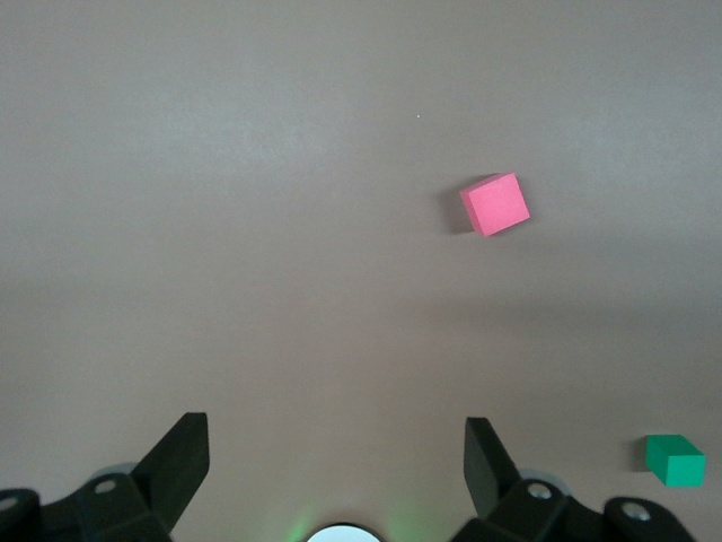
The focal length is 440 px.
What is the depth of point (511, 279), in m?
0.609
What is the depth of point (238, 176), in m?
0.597
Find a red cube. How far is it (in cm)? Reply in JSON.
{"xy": [495, 203], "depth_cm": 53.0}
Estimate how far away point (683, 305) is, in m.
0.604
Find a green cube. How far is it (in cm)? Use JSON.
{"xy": [676, 459], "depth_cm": 60.2}
